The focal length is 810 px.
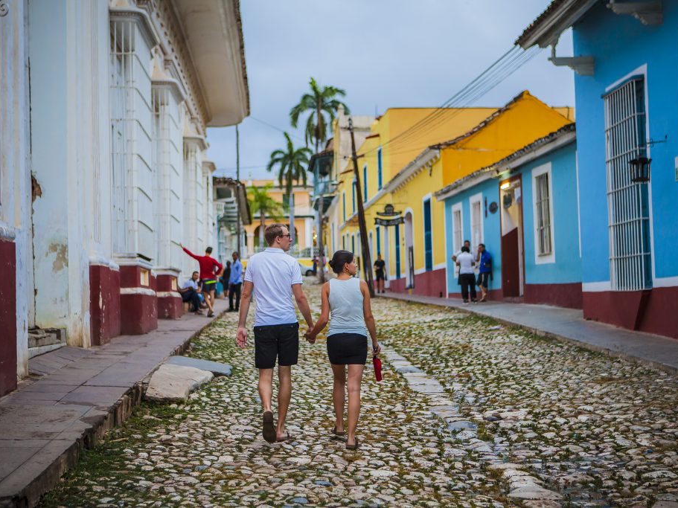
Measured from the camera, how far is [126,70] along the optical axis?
37.7 feet

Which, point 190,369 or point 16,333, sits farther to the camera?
point 190,369

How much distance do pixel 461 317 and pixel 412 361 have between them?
17.5 ft

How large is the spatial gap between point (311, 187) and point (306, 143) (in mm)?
12409

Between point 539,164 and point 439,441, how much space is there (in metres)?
12.0

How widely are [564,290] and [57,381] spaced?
11386 mm

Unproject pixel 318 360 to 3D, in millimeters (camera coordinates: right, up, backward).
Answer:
(-260, -1383, -10546)

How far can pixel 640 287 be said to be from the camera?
1042cm

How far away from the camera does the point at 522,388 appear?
792 cm

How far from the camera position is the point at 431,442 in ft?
20.0

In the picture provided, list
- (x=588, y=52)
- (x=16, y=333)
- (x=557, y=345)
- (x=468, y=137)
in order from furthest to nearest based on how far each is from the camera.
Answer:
(x=468, y=137) → (x=588, y=52) → (x=557, y=345) → (x=16, y=333)

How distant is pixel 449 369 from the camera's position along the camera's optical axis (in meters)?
9.59

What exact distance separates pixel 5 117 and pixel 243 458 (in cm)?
334

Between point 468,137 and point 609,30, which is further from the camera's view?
point 468,137

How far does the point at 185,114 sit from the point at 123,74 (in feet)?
22.6

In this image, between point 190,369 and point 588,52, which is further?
point 588,52

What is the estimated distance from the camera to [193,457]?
545 centimetres

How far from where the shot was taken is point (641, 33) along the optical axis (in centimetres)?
1044

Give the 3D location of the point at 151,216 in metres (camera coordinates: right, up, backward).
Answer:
(-2.93, 0.58, -12.74)

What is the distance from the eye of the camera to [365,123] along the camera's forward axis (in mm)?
45980

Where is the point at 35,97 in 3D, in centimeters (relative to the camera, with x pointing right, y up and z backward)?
(-323, 166, -870)

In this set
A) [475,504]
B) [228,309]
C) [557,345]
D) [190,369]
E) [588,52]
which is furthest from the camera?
[228,309]

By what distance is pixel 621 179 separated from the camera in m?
11.0
